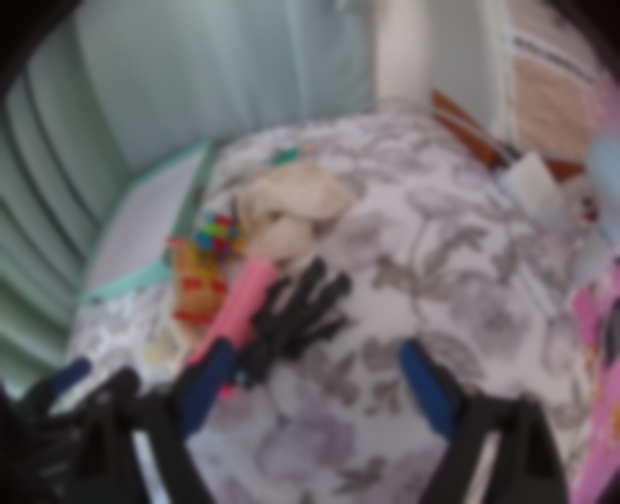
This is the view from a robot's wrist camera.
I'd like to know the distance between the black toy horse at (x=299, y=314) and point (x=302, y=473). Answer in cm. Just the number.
10.8

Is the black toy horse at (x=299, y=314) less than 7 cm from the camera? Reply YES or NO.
NO

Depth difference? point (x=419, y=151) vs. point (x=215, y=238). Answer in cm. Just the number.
6.2

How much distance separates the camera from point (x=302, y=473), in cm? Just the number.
10.9

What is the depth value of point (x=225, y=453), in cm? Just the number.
12.3

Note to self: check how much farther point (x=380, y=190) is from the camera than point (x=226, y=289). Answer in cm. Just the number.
3.2

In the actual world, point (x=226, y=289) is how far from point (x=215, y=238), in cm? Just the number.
4.6

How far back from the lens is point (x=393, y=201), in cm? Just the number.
21.5

